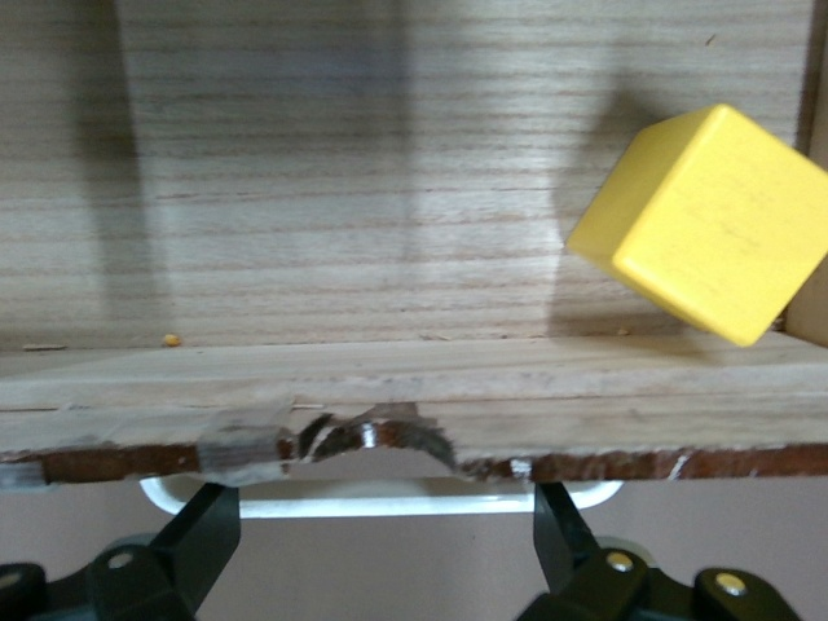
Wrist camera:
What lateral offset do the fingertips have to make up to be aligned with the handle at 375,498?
0.3 cm left
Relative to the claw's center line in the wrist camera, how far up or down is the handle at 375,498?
0.3 cm up
